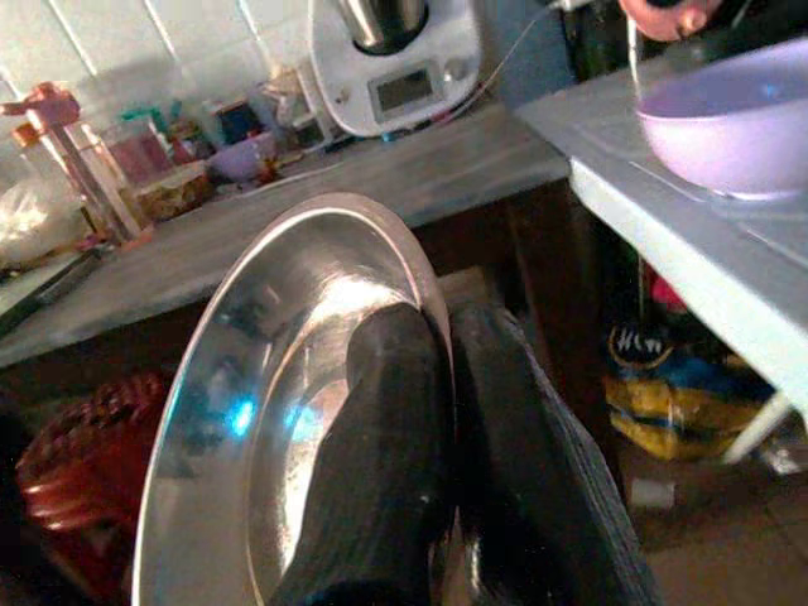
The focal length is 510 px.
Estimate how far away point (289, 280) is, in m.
0.187
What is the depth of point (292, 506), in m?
0.177
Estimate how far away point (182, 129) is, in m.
1.074
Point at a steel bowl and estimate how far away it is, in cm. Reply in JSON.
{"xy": [259, 390], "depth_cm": 20.3}
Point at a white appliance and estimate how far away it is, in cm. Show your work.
Location: (374, 94)
Opposite edges: (314, 68), (479, 68)
Size in pixels = 479 - 314 = 165 px
True size ~ 28.6 cm
Depth = focal length * true size / size in pixels = 510 * 28.6 / 165 = 88.4 cm
